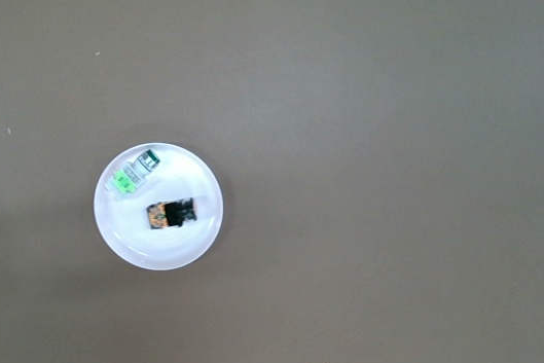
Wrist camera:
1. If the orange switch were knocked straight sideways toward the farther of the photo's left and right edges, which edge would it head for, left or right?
right
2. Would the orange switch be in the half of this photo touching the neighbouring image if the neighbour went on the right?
no
